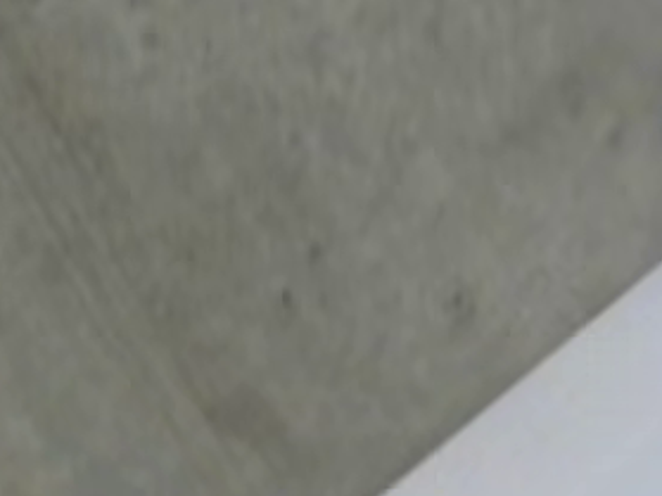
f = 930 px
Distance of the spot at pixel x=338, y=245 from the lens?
66.4 cm
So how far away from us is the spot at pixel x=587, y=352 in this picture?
69.9 cm
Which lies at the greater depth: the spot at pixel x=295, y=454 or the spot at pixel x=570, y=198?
the spot at pixel x=570, y=198
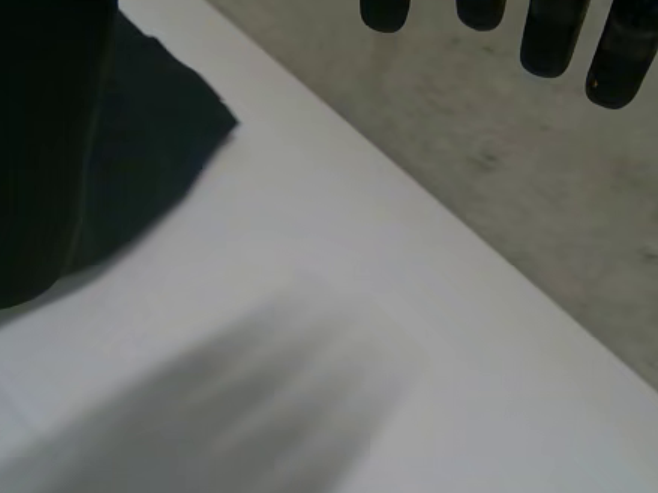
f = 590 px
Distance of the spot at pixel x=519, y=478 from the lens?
35.2 cm
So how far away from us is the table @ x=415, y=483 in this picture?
29.9 cm
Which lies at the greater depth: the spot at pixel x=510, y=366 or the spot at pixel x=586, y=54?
the spot at pixel x=586, y=54
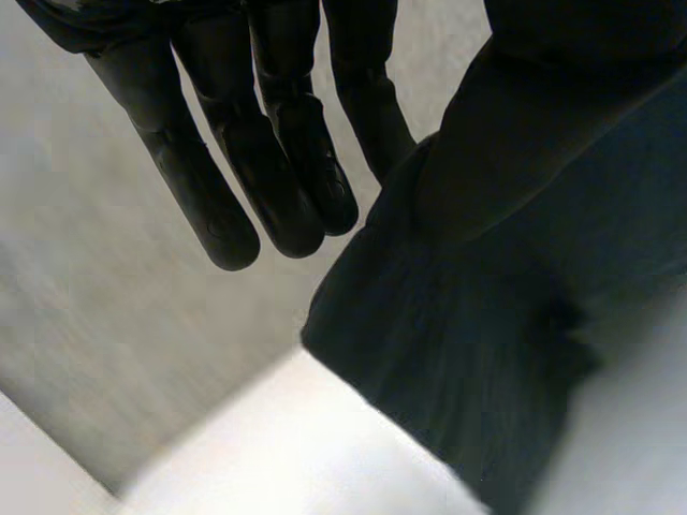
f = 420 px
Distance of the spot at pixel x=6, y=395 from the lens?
59.5 cm
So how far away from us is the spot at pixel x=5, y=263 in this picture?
58.1 cm
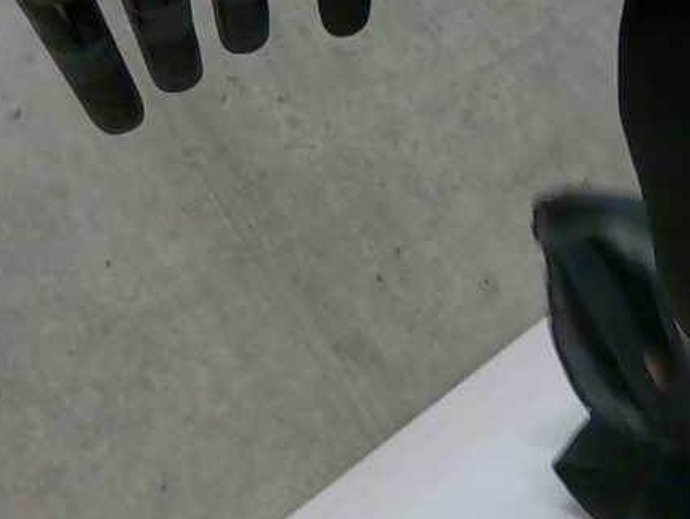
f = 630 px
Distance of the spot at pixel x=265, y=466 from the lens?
64.7 cm
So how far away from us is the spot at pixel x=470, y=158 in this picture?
76.5 cm
